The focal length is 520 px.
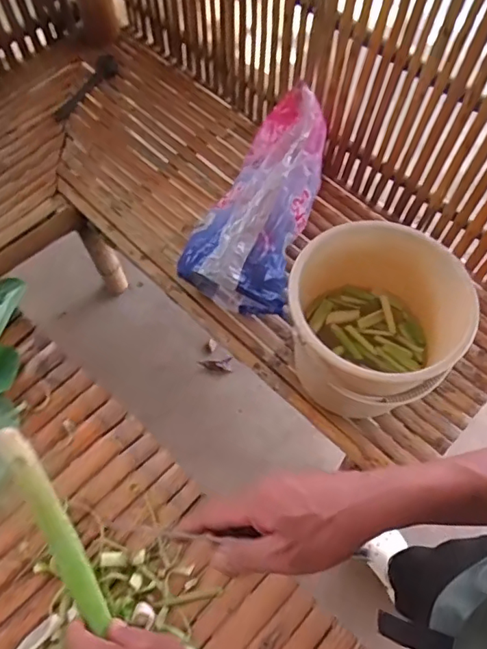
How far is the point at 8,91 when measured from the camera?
1.50 meters

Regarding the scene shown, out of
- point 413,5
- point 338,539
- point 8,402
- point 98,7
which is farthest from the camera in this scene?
point 98,7

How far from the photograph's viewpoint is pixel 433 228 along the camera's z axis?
1202 mm

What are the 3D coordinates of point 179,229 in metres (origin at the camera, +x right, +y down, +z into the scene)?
(-0.156, -0.229, 1.291)

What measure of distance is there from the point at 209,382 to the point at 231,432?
15.8 cm

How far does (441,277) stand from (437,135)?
327 mm

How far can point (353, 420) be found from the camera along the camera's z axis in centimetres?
105.5

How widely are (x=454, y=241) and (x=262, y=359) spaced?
0.53 m

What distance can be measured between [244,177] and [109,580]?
35.28 inches

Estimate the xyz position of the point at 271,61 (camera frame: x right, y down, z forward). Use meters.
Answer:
(0.068, -0.624, 1.262)

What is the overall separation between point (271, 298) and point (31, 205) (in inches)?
26.17

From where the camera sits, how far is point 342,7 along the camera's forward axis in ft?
3.44

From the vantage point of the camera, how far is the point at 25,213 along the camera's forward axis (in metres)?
1.29

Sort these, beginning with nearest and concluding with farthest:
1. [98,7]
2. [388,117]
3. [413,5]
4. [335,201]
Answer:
1. [413,5]
2. [388,117]
3. [335,201]
4. [98,7]

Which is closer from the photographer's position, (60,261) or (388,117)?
(388,117)

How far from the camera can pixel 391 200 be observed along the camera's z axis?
1.28m

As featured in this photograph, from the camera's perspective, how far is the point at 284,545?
35.2cm

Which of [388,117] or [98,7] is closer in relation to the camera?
[388,117]

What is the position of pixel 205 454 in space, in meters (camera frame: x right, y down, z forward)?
(-0.108, 0.369, 1.484)

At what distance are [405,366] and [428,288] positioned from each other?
0.16 m

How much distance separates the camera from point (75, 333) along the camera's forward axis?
157.4cm

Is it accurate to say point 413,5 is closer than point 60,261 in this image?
Yes

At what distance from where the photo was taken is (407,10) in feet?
3.17
